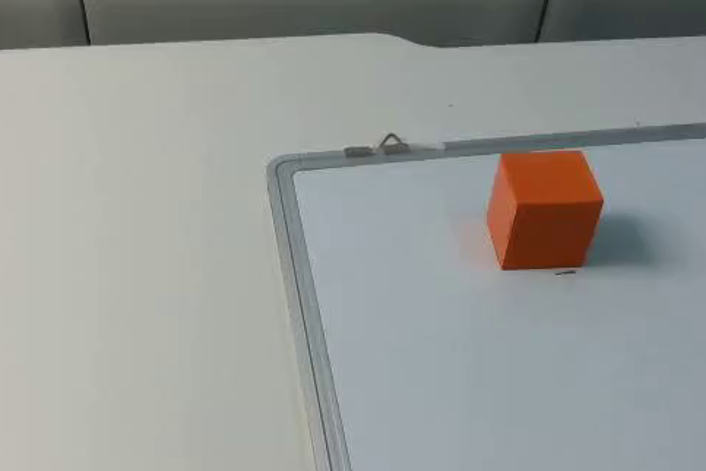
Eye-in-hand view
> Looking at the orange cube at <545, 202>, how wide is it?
Somewhere near 2.6 inches.
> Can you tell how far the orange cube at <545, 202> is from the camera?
Approximately 19.9 inches.
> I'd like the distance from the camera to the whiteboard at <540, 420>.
The depth is 18.7 inches.
